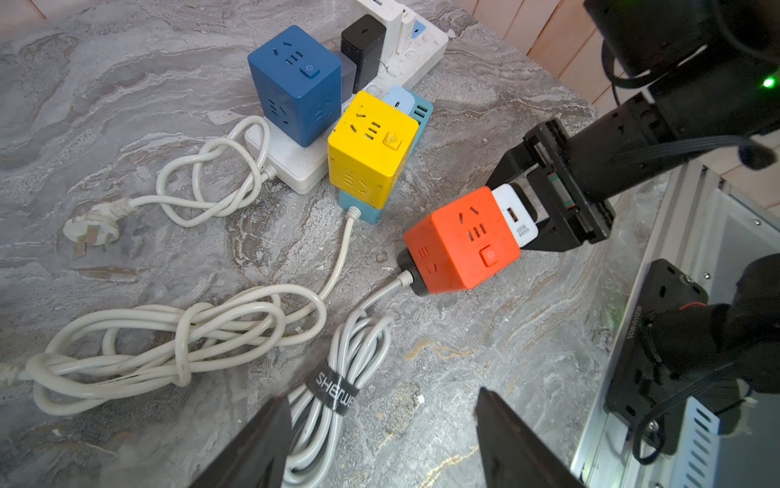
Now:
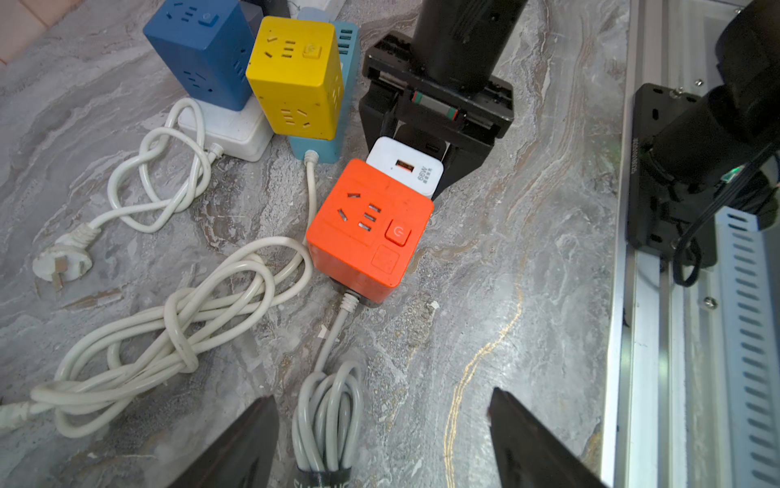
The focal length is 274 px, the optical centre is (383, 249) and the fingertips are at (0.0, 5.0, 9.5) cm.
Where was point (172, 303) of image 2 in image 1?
[188, 318]
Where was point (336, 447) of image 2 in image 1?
out of view
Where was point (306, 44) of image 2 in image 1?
[389, 132]
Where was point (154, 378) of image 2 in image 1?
[145, 385]
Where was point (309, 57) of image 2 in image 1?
[388, 146]
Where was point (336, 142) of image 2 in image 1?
[381, 209]
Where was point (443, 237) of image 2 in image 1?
[447, 335]
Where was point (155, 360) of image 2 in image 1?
[151, 365]
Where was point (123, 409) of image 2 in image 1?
[103, 402]
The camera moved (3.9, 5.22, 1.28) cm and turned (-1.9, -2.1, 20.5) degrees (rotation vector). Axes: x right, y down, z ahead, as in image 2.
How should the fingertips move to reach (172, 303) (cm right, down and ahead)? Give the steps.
Match in image 1: (188, 318)
Lens distortion: small
Without the rotation = (188, 318) rotated by (1.9, 2.1, -20.5) degrees = (238, 367)
Disparity in x = 238 − 172 = 66 px
Pixels from centre = 238 − 383 = -145 px
Depth = (focal length × move right − pixels from centre × move ahead) / disparity = (274 × 3.9 − (-145) × 1.28) / 66 = (1068.6 − (-185.6)) / 66 = 1254.2 / 66 = 19.0 cm
Right of the camera ≈ -14.6 cm
Down from the camera ≈ 3.6 cm
From the fingertips = (right, down, depth) − fingertips = (-14.6, 3.6, 19.0) − (0.0, 5.0, 9.5) = (-14.6, -1.4, 9.5) cm
Between the fingers? no
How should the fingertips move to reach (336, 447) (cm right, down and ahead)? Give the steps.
Match in image 1: out of view, so can't triangulate
Estimated depth ≈ 18.4 cm
Right of the camera ≈ -3.1 cm
Down from the camera ≈ 12.5 cm
From the fingertips = (right, down, depth) − fingertips = (-3.1, 12.5, 18.4) − (0.0, 5.0, 9.5) = (-3.1, 7.5, 8.9) cm
Between the fingers? no
